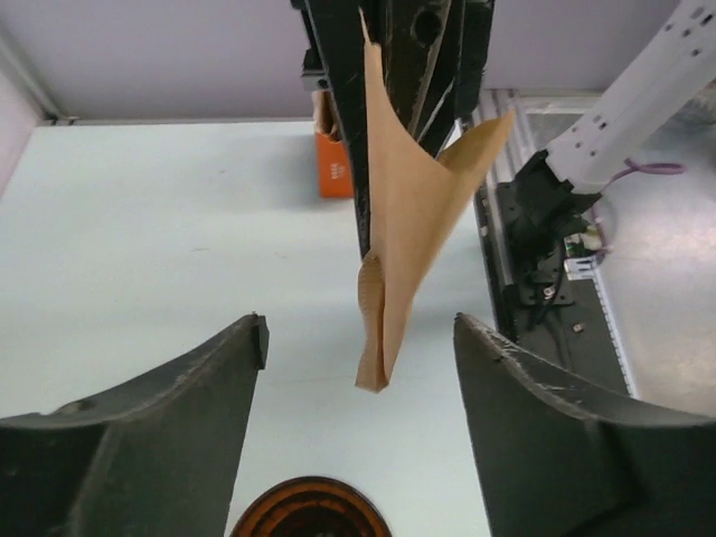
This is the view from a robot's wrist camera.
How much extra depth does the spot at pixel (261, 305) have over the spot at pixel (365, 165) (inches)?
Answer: Roughly 16.2 in farther from the camera.
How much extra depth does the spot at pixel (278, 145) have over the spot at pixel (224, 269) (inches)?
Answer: Roughly 4.4 in farther from the camera.
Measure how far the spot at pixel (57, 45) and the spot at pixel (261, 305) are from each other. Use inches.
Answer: Estimated: 21.1 in.
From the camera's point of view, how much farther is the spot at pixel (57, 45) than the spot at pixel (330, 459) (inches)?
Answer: The gap is 7.8 in.
